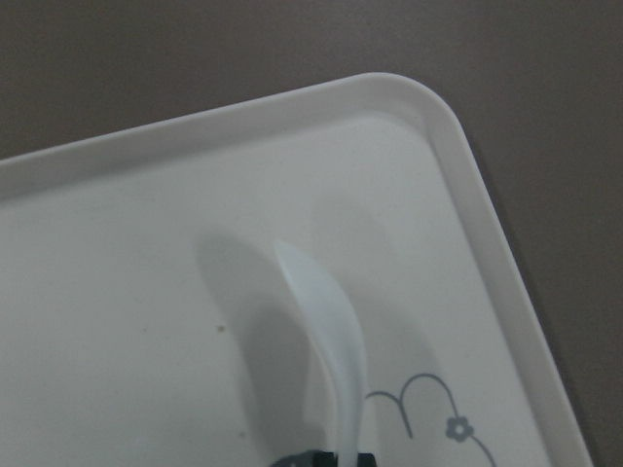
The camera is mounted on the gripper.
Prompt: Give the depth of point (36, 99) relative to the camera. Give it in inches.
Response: 7.2 in

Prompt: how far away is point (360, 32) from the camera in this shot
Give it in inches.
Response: 8.1 in

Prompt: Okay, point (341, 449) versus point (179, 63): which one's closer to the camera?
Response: point (341, 449)

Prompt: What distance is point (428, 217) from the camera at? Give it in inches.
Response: 7.5 in

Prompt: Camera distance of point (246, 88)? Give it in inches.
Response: 7.6 in

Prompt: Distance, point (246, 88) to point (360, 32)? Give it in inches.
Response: 2.3 in

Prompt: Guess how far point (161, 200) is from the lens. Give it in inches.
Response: 7.1 in

